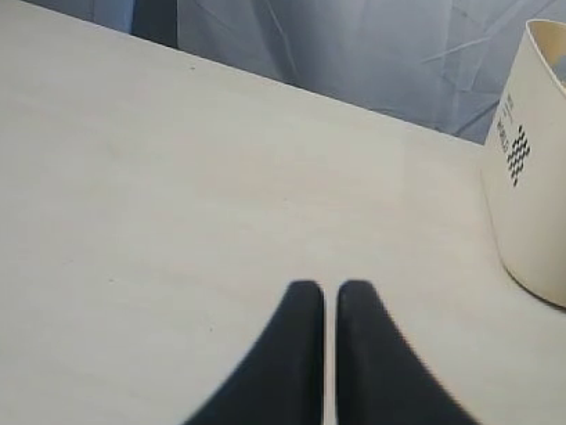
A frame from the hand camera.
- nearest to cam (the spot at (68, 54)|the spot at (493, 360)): The spot at (493, 360)
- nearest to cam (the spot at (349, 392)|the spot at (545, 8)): The spot at (349, 392)
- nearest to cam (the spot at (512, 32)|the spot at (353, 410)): The spot at (353, 410)
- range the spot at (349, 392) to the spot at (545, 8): 75.0 cm
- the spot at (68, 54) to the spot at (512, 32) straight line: 48.6 cm
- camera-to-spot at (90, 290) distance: 39.8 cm
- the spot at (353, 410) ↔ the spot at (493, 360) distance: 36.4 cm
